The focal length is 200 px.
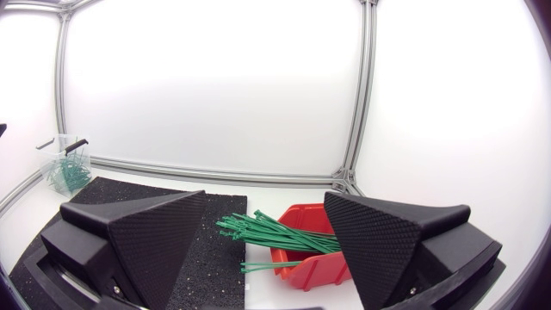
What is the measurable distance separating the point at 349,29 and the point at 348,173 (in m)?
0.523

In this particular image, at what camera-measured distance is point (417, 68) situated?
35.3 cm

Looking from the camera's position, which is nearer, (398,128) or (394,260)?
(394,260)

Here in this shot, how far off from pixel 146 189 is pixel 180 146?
7.78 inches

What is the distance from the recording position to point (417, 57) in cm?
34.8

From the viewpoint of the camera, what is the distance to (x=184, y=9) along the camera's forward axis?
0.500 meters

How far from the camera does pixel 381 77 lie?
1.692 feet

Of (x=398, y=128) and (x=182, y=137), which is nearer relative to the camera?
(x=398, y=128)

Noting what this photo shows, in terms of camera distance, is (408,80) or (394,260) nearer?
(394,260)

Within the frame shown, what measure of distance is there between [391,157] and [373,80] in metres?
0.269

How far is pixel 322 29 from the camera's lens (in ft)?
1.827

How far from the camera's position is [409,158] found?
0.401 meters

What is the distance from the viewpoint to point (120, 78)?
55.4 centimetres

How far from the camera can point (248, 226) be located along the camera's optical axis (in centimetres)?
35.1

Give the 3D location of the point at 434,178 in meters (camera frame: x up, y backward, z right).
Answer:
(-0.073, -0.308, 0.366)

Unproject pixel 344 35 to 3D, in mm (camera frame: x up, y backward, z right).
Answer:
(380, -564, 268)

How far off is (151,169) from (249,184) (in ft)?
1.217
